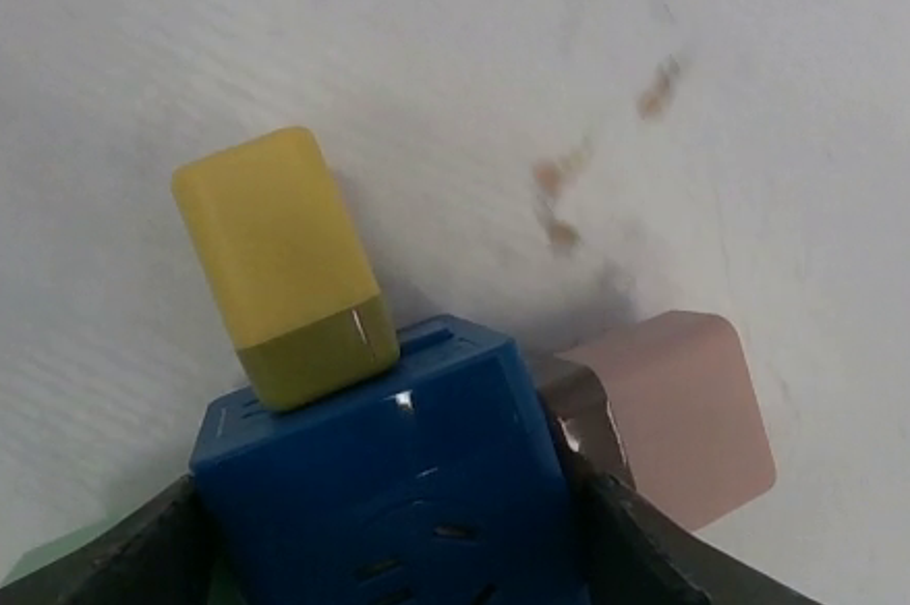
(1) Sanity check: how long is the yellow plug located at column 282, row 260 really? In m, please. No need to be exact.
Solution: 0.04 m
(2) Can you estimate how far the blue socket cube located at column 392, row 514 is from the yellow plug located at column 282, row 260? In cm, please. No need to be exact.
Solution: 4 cm
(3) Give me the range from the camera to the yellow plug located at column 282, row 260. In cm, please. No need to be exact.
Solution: 13 cm
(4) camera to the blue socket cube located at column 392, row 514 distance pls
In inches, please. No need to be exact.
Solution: 5 in
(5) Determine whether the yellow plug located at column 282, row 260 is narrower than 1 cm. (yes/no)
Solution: no
